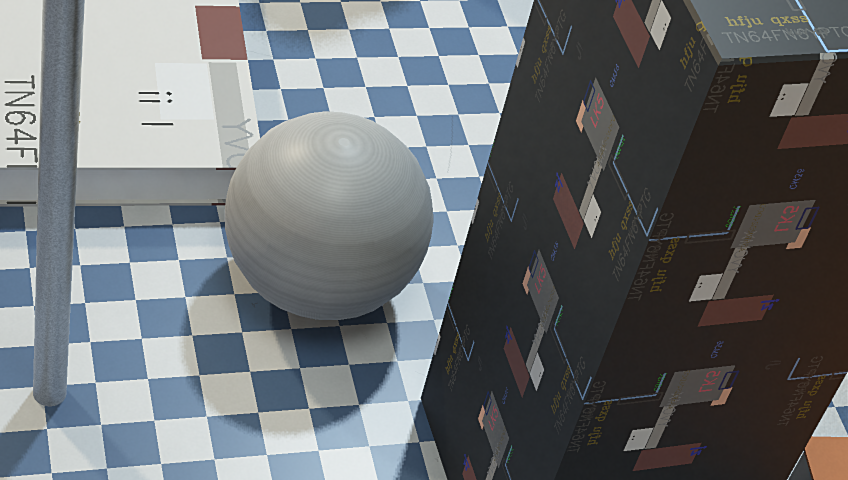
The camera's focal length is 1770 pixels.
**Question:** How far is the point at (547, 293) to the ball located at (328, 216)? No need to be exact.
**Answer:** Approximately 0.09 metres

**Question:** Depth estimate for the ball located at (328, 216), please. No need to be exact.
**Answer:** Approximately 0.45 metres

**Question:** Say the depth of the point at (547, 293). No need to be exact.
**Answer:** Approximately 0.39 metres

